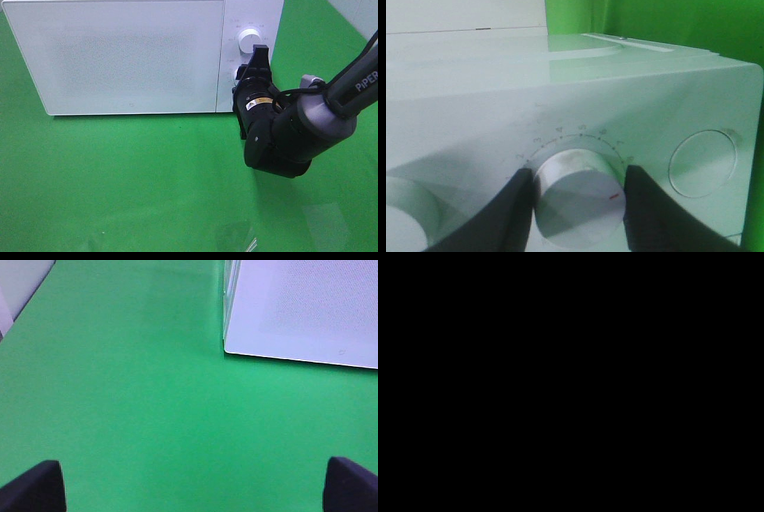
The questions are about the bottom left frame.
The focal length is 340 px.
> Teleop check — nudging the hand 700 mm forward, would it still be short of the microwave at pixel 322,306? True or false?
False.
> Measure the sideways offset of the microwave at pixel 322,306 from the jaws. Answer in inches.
6.9 in right.
